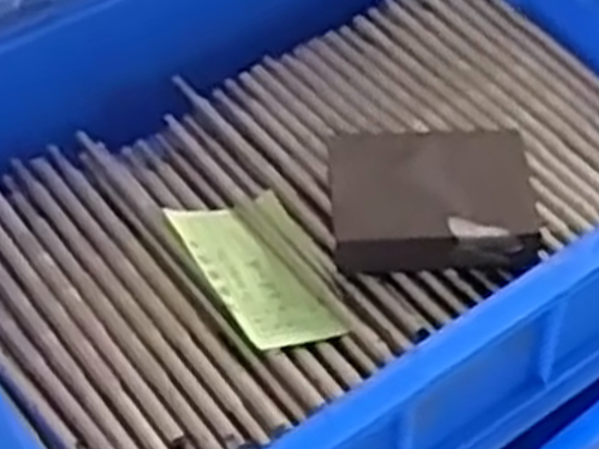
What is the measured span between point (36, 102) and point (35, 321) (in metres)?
0.157

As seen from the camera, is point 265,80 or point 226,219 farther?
point 265,80

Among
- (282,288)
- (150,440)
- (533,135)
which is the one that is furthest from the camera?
(533,135)

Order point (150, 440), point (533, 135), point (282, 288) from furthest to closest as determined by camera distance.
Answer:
point (533, 135) → point (282, 288) → point (150, 440)

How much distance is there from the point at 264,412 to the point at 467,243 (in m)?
0.122

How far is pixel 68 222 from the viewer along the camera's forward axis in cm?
58.1

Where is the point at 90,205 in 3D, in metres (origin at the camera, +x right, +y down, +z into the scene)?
(-0.102, -0.009, 0.590)

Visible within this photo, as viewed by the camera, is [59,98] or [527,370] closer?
[527,370]

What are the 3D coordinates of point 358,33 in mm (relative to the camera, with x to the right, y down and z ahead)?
(34, -106, 674)

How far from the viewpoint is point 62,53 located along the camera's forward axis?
2.108 feet

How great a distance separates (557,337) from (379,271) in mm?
103

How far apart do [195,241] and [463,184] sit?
13.3cm

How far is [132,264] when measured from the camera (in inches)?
22.12

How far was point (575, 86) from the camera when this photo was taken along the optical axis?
0.646 m

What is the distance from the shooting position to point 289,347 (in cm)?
53.5

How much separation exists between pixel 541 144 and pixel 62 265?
254 mm

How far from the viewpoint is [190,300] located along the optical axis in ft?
1.798

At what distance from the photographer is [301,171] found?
23.70 inches

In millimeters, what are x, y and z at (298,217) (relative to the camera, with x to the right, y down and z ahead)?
(0, -3, 584)

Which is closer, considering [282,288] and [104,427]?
[104,427]

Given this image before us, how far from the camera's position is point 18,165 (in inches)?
24.18

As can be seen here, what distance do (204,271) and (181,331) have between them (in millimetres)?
35

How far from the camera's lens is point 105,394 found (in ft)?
1.701
